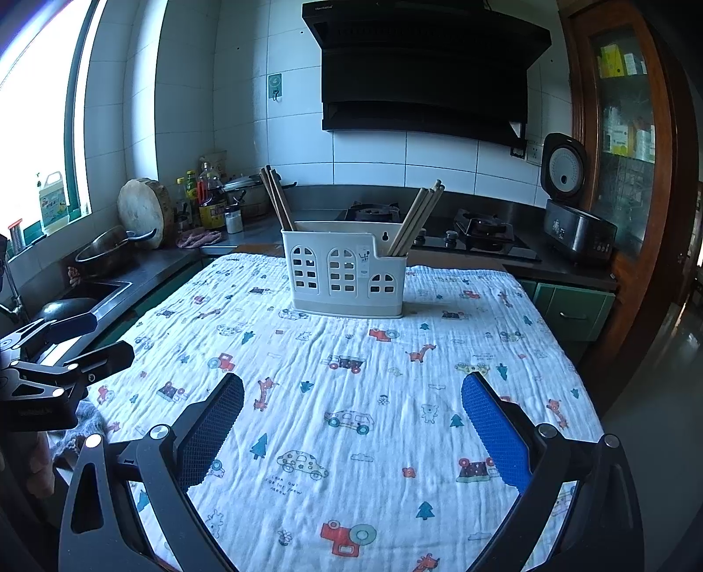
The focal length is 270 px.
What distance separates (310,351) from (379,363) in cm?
9.7

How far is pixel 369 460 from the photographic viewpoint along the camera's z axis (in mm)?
229

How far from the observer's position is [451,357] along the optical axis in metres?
0.351

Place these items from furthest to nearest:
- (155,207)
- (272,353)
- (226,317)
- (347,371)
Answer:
1. (155,207)
2. (226,317)
3. (272,353)
4. (347,371)

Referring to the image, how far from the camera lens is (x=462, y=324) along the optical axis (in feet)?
1.392

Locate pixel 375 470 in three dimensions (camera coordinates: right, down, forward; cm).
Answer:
(2.4, 16.1, 22.0)

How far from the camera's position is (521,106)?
752 millimetres

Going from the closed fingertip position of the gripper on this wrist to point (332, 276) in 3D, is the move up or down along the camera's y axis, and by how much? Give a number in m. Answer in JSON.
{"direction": "up", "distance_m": 0.071}

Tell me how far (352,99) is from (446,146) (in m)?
0.456

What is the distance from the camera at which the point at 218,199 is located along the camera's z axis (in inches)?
37.22

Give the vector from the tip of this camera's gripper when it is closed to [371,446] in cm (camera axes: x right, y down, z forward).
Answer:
(2.0, 11.1, 11.5)

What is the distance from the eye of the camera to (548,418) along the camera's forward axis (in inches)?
9.58

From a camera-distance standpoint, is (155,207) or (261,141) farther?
(261,141)

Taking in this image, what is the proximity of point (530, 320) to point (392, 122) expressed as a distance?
3.109 feet

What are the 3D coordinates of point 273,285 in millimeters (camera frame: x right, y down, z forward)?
(-161, -30, 550)

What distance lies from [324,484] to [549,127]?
1.502m

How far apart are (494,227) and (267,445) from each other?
972 millimetres

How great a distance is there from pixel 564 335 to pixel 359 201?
1026mm

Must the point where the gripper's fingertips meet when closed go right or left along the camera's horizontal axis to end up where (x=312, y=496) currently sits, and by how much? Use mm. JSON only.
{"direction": "left", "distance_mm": 35}

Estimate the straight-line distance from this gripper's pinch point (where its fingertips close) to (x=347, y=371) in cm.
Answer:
21.5

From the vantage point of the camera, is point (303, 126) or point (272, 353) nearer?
point (272, 353)

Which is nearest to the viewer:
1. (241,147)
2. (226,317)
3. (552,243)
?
(226,317)

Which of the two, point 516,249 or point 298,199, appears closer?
point 516,249

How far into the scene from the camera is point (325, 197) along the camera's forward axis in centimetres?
119.8

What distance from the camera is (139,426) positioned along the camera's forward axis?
23.2 centimetres

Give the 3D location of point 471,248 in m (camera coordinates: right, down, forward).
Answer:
(0.392, -0.166, 0.809)

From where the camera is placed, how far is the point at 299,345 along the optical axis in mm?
381
